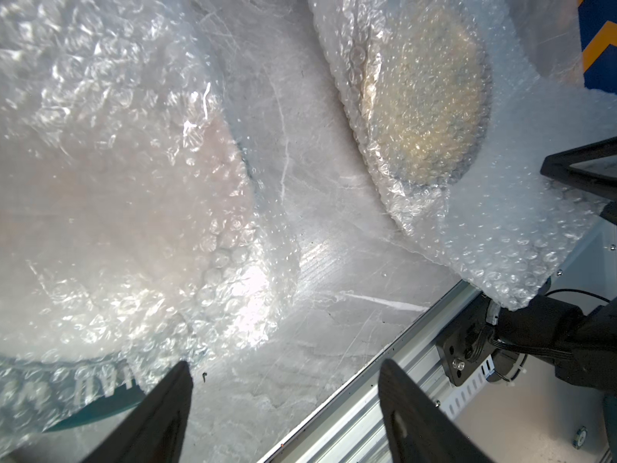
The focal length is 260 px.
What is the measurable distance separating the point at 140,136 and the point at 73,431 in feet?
0.59

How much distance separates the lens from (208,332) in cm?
14.6

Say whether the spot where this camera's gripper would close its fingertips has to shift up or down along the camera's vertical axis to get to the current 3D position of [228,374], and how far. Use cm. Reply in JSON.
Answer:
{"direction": "down", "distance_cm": 5.3}

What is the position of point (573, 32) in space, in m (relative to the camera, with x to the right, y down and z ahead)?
(0.305, -0.216, 0.324)

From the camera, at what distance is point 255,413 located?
0.21 metres

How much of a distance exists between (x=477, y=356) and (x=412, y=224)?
0.632ft

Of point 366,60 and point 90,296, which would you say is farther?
point 366,60

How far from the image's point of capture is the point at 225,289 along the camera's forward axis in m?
0.15

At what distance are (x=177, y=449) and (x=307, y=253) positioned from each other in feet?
0.48

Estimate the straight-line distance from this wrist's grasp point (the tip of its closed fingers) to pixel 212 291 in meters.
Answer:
0.07

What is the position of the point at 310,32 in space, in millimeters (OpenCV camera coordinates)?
(1, -134, 184)

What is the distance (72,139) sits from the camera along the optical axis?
10.3 cm

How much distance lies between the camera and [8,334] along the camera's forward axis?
119 mm

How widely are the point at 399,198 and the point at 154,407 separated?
22.1 cm

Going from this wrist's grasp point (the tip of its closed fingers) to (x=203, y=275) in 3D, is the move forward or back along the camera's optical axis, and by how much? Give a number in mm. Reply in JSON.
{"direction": "forward", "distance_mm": 45}

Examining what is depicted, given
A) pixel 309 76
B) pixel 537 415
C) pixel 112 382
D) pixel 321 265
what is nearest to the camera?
pixel 112 382

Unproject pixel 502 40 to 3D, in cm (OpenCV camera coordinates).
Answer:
(18.9, -17.6, 26.9)

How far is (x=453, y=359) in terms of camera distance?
30.8 cm

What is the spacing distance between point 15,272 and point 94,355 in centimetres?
5.8

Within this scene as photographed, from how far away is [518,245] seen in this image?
22.0 cm

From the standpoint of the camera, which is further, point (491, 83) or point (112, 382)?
point (491, 83)

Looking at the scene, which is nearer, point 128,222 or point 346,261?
point 128,222

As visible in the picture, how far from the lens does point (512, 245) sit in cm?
22.1

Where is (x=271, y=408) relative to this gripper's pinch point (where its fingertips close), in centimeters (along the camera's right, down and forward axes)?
(-2.4, 8.9, 12.1)

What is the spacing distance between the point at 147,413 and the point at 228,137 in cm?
11.8

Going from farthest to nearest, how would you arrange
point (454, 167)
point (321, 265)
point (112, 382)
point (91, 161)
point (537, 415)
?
1. point (537, 415)
2. point (454, 167)
3. point (321, 265)
4. point (112, 382)
5. point (91, 161)

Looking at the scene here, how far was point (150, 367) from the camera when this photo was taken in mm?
136
